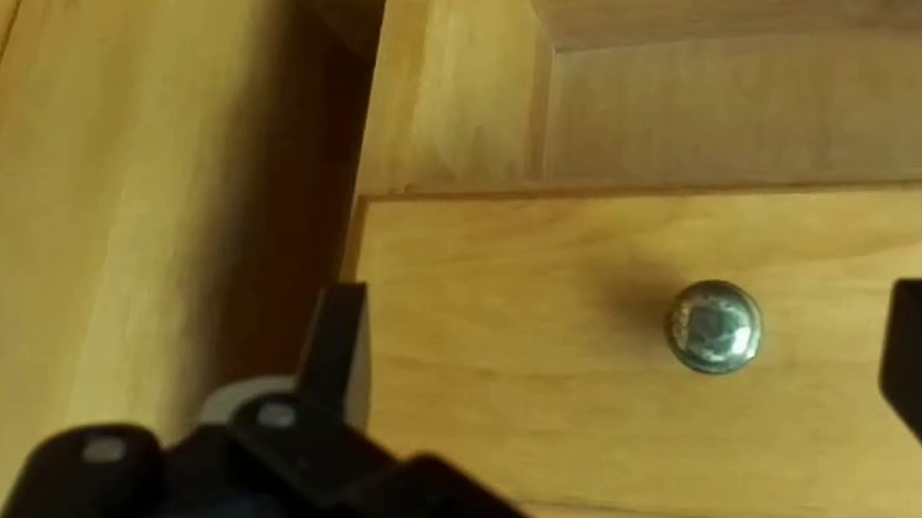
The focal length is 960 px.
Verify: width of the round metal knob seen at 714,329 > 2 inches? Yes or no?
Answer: No.
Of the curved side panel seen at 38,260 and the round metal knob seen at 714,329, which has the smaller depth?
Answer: The round metal knob.
